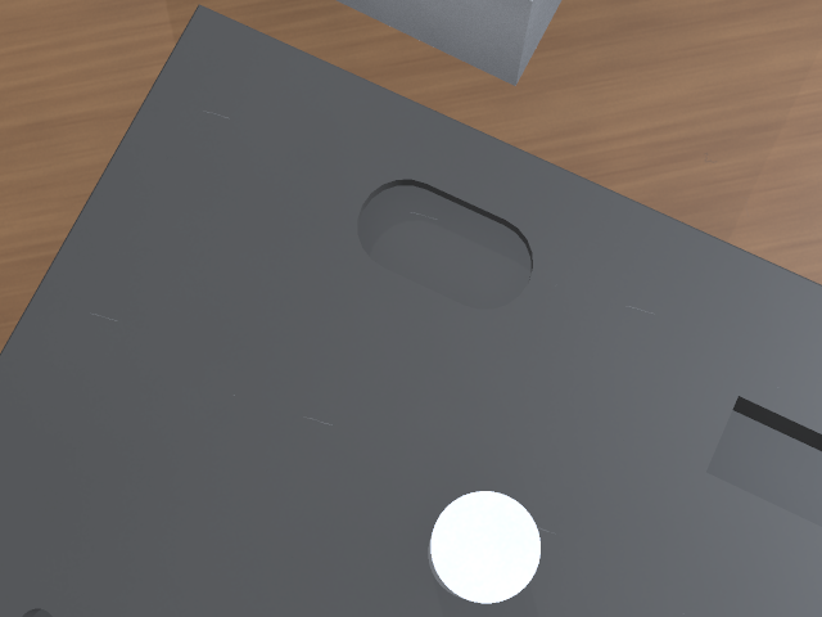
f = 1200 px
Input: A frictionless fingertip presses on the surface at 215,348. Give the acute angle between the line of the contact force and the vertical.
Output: Approx. 0°.
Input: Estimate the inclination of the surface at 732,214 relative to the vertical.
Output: Approx. 90°.
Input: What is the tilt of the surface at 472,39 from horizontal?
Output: Approx. 90°.
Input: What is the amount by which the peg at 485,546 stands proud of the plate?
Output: Approx. 2 in.
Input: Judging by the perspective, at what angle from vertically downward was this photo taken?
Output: Approx. 13°.
